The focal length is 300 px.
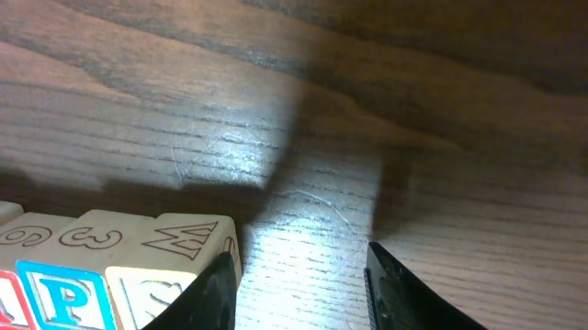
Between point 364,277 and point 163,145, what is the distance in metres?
0.082

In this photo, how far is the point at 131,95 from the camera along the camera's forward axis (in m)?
0.097

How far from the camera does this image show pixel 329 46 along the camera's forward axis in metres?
0.083

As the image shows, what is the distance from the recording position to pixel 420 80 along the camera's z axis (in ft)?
0.271

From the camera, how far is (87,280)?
0.291 ft

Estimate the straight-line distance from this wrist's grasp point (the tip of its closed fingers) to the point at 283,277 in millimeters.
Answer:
23

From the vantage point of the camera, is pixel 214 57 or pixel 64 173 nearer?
pixel 214 57

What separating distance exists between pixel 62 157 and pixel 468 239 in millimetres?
148

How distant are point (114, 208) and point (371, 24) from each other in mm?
112

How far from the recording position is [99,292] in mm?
90

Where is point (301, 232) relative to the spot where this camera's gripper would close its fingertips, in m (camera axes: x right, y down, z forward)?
(0.004, -0.010, 0.012)

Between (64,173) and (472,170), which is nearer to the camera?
(472,170)

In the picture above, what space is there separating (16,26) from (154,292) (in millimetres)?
95

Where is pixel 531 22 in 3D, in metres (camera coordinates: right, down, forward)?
(0.060, -0.035, 0.074)

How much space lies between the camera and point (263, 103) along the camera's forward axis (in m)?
0.092

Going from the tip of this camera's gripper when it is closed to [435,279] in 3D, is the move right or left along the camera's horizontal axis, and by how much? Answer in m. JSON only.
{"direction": "right", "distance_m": 0.052}

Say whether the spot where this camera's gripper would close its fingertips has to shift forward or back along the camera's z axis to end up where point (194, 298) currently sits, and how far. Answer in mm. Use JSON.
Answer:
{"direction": "back", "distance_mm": 29}

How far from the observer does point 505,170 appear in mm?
88

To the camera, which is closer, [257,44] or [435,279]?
[257,44]

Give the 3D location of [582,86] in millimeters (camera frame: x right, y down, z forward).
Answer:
(77, -20, 78)

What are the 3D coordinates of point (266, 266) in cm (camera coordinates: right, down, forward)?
(-0.9, 4.0, 11.5)

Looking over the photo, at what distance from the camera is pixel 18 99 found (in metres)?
0.104

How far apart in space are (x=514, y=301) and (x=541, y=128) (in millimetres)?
63

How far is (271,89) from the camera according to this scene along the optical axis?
3.53 inches
